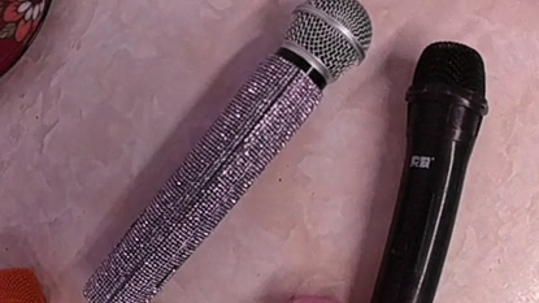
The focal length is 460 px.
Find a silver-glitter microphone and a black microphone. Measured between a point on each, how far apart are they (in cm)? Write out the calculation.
Silver-glitter microphone: at (329, 33), depth ≈ 24.4 cm
Black microphone: at (447, 104), depth ≈ 22.6 cm
Offset across the image ≈ 7.4 cm
Depth offset = 24.4 − 22.6 = 1.8 cm
Straight-line distance = √(offset across the image² + depth offset²) = √(7.4² + 1.8²) = 7.6 cm
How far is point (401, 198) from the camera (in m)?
0.236
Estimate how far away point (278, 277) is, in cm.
26.7
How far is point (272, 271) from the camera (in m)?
0.268
